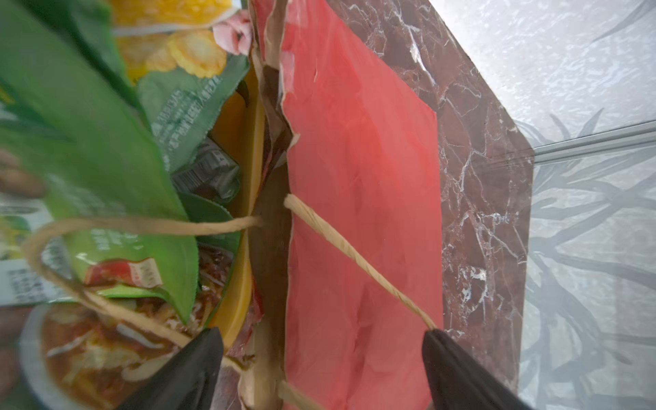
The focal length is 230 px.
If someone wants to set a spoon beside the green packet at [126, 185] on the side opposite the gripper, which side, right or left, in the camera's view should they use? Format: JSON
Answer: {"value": "left"}
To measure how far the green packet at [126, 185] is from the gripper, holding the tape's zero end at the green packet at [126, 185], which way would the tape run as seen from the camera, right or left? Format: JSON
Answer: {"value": "right"}
